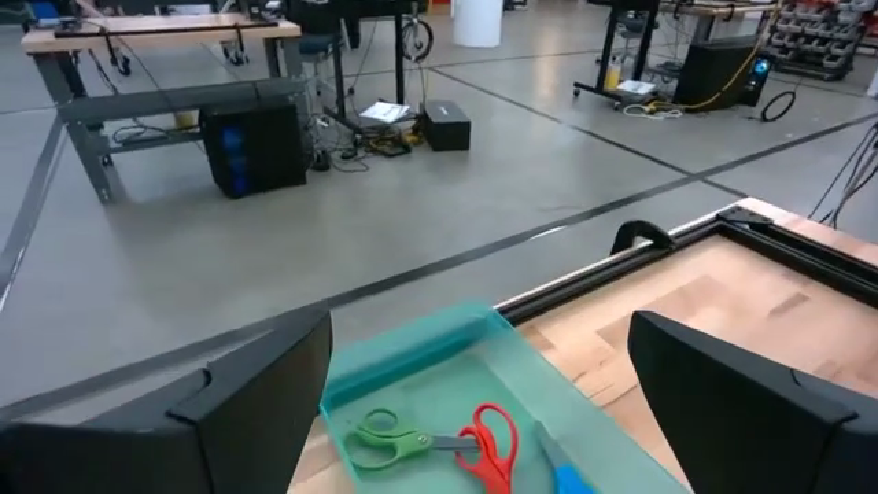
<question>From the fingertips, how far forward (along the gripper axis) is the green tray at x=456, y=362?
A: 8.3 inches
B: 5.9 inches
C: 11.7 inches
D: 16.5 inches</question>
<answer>C</answer>
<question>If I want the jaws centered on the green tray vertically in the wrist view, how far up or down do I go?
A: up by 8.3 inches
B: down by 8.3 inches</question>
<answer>B</answer>
